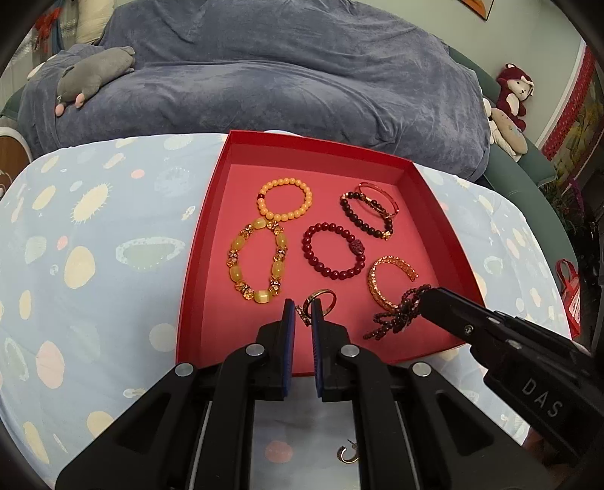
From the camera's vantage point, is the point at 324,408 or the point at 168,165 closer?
the point at 324,408

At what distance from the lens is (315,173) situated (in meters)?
0.288

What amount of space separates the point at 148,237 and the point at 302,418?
0.205 m

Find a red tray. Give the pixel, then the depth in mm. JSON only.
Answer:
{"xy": [196, 241], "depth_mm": 147}

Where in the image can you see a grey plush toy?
(94, 74)

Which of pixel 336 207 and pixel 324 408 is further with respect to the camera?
pixel 336 207

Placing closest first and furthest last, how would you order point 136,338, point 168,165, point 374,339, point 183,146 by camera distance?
1. point 136,338
2. point 374,339
3. point 168,165
4. point 183,146

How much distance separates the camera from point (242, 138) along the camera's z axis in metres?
0.242

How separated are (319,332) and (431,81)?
4.340 feet

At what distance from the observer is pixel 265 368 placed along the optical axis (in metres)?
0.074

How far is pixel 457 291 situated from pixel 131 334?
0.976 feet

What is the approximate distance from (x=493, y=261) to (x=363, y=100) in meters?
0.694

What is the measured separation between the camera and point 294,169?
284 millimetres

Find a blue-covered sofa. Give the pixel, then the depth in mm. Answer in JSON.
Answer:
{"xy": [264, 75], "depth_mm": 647}

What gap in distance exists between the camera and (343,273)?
20.3 cm

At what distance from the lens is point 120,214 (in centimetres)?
19.4

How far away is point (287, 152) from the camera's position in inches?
10.38

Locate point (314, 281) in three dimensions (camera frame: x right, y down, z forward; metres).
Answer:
(0.011, 0.031, 0.200)

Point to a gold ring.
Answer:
(324, 300)

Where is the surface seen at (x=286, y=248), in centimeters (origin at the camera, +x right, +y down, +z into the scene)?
(-1.4, 0.3, 20.7)

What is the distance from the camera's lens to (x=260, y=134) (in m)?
0.241
